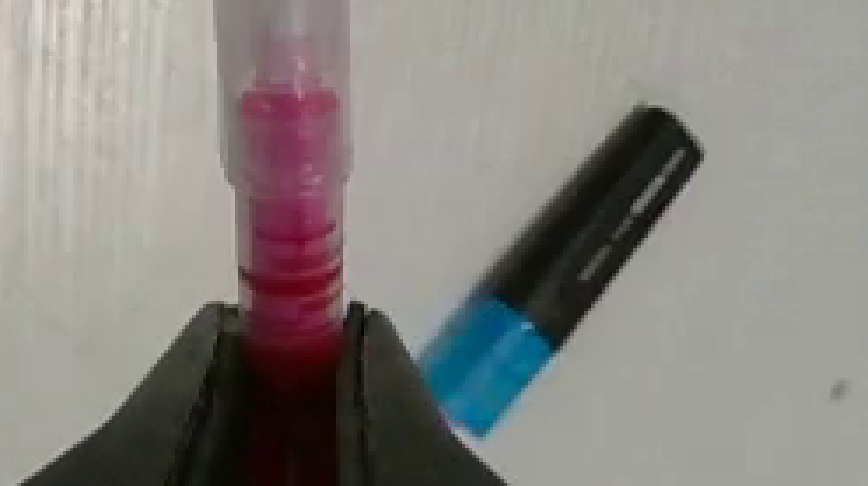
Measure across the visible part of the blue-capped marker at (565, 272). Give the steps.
Actual size ≈ 2.7 cm
Edge pixels: (522, 236), (597, 299)
Size in the image = sqrt((597 - 522)^2 + (299 - 236)^2) = 98 px
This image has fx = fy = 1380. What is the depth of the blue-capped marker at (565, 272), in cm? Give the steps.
Depth = focal length * actual size / size in the image = 1380 * 2.7 / 98 = 38.0 cm
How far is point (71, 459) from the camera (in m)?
0.101
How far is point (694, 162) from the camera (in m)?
0.393
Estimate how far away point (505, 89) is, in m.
0.374
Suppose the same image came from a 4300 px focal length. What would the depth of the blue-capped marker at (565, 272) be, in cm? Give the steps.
Depth = focal length * actual size / size in the image = 4300 * 2.7 / 98 = 118.5 cm
